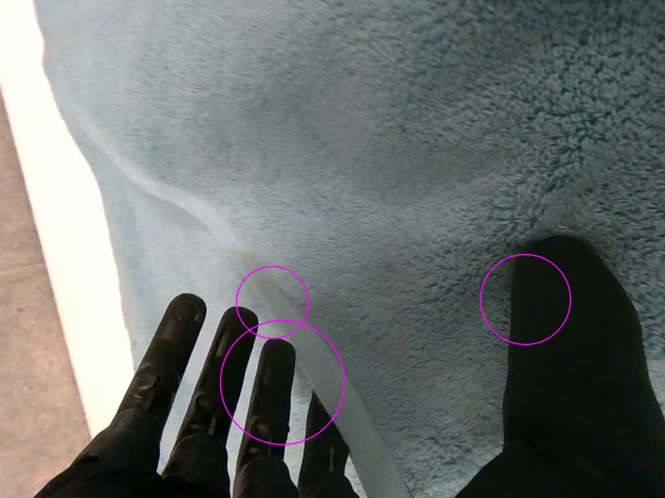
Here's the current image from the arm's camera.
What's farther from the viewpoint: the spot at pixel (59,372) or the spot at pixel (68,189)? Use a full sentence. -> Of the spot at pixel (59,372) and the spot at pixel (68,189), the more distant from the viewpoint is the spot at pixel (59,372).
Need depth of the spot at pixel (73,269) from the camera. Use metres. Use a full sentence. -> The spot at pixel (73,269) sits 0.443m from the camera.
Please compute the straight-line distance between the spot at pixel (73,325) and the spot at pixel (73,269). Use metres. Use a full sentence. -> The distance separating the spot at pixel (73,325) and the spot at pixel (73,269) is roughly 0.099m.
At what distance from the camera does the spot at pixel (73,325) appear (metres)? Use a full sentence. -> The spot at pixel (73,325) sits 0.500m from the camera.
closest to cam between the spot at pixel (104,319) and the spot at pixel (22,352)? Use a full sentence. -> Looking at the spot at pixel (104,319) and the spot at pixel (22,352), the camera sits closer to the spot at pixel (104,319).
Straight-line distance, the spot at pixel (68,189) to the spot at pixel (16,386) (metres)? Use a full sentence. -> The distance of the spot at pixel (68,189) from the spot at pixel (16,386) is about 0.302m.
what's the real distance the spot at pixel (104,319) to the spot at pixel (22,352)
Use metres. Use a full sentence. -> The distance separating the spot at pixel (104,319) and the spot at pixel (22,352) is roughly 0.194m.
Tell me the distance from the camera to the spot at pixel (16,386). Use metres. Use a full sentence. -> The spot at pixel (16,386) appears at a camera distance of 0.514m.
